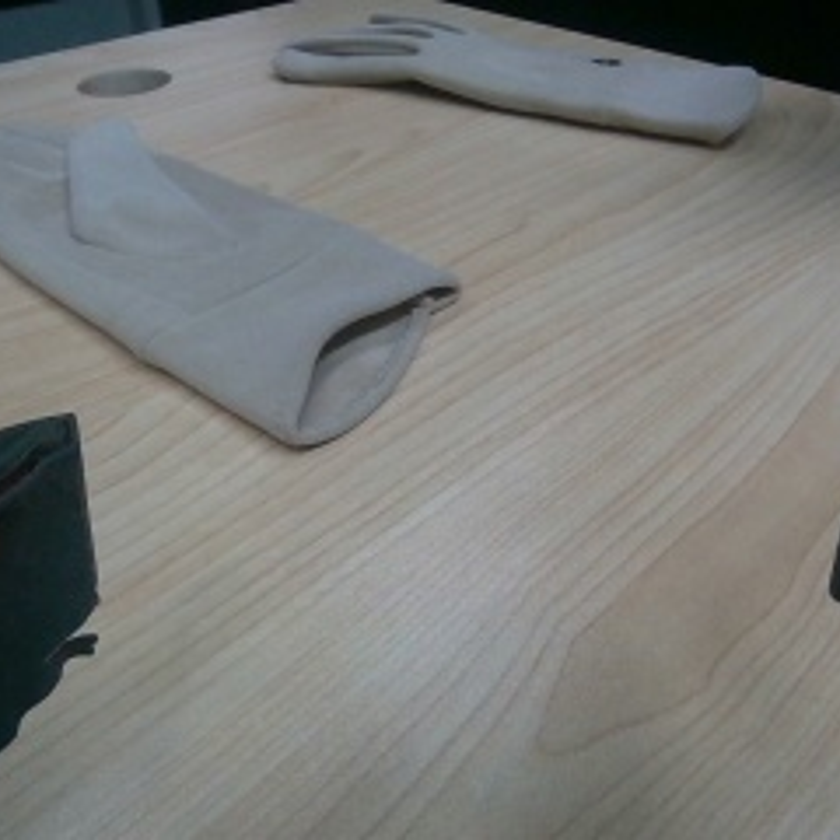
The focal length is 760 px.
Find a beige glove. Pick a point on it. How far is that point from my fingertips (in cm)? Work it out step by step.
Where the fingertips would meet: at (457, 471), depth ≈ 11.4 cm
Beige glove: at (656, 96), depth ≈ 34.4 cm
Ahead = object depth - fingertip depth = 34.4 - 11.4 = 23.0 cm
Right of the fingertips ≈ 11.0 cm
Down from the fingertips ≈ -15.5 cm
Distance = √(ahead² + right² + down²) = √(23.0² + 11.0² + (-15.5)²) = 29.8 cm
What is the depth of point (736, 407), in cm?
19.7
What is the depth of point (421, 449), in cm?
18.7
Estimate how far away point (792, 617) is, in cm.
14.8
